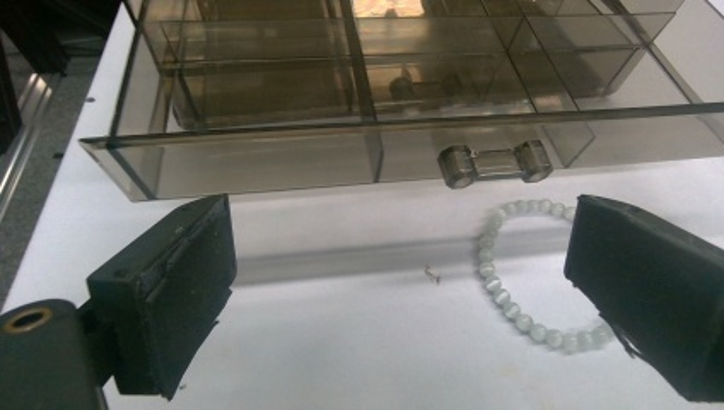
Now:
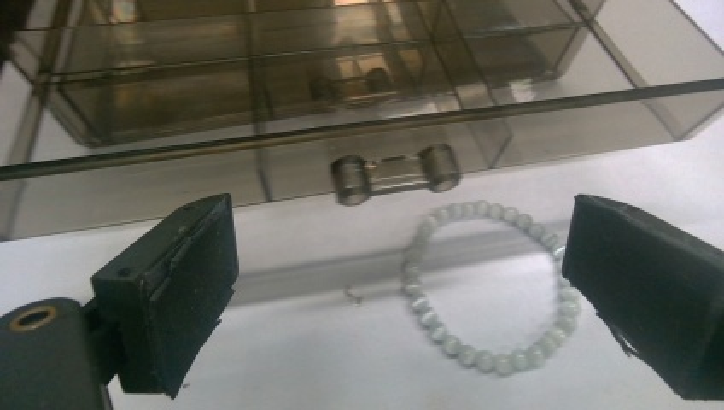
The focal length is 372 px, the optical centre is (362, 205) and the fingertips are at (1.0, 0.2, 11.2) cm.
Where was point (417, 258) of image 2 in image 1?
[490, 245]
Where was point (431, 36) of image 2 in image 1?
[506, 49]
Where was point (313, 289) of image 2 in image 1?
[396, 267]
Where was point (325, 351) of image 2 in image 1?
[410, 321]
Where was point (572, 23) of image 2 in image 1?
[632, 44]
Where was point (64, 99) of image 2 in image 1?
[180, 84]
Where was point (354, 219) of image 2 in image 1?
[430, 208]
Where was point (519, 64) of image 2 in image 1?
[579, 79]
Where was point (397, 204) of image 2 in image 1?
[467, 197]
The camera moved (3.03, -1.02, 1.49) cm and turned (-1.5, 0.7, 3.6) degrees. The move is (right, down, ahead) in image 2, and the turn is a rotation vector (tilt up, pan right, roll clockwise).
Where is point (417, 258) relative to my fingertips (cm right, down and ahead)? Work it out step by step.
Match in image 1: (490, 245)
Lens distortion: small
Without the rotation = (490, 245) rotated by (1.5, -0.7, -3.6) degrees = (487, 227)
Parallax in x = 487 - 417 = 70 px
Pixels from centre = 487 - 362 = 125 px
Depth = (focal length · move right - pixels from centre · move ahead) / parallax = (372 · 3.03 - 125 · 1.49) / 70 = (1127.16 - 186.25) / 70 = 940.91 / 70 = 13.4 cm
Right of the camera = (x - centre x) · depth / focal length = (417 - 362) · 13.4 / 372 = 2.0 cm
Down from the camera = (y - centre y) · depth / focal length = (258 - 205) · 13.4 / 372 = 1.9 cm
Offset = (right, down, depth) - fingertips = (2.0, 1.9, 13.4) - (1.0, 0.2, 11.2) = (1.0, 1.7, 2.2) cm
Between the fingers? no
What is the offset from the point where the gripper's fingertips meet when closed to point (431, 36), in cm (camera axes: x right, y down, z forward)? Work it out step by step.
Match in image 1: (506, 49)
Lens distortion: small
Without the rotation = (506, 49) rotated by (1.5, -0.7, -3.6) degrees = (492, 29)
Parallax in x = 492 - 431 = 61 px
Pixels from centre = 492 - 362 = 130 px
Depth = (focal length · move right - pixels from centre · move ahead) / parallax = (372 · 3.03 - 130 · 1.49) / 61 = (1127.16 - 193.7) / 61 = 933.46 / 61 = 15.3 cm
Right of the camera = (x - centre x) · depth / focal length = (431 - 362) · 15.3 / 372 = 2.8 cm
Down from the camera = (y - centre y) · depth / focal length = (36 - 205) · 15.3 / 372 = -7.0 cm
Offset = (right, down, depth) - fingertips = (2.8, -7.0, 15.3) - (1.0, 0.2, 11.2) = (1.8, -7.2, 4.1) cm
Between the fingers? no
